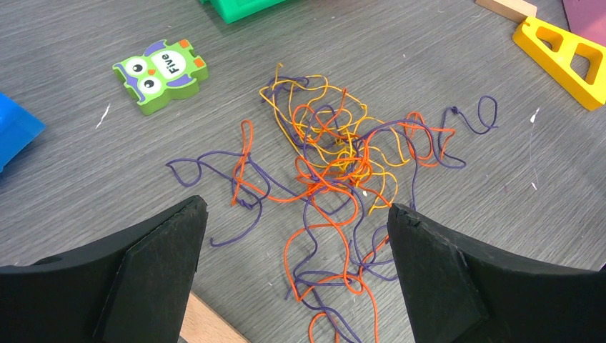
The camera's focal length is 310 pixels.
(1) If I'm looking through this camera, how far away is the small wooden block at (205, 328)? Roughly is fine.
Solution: 214 mm
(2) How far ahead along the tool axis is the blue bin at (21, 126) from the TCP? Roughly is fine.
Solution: 81 mm
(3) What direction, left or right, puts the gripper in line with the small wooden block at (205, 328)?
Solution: left
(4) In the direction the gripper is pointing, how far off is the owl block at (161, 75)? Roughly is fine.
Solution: 156 mm
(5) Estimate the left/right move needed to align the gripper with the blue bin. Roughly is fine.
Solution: left 194 mm
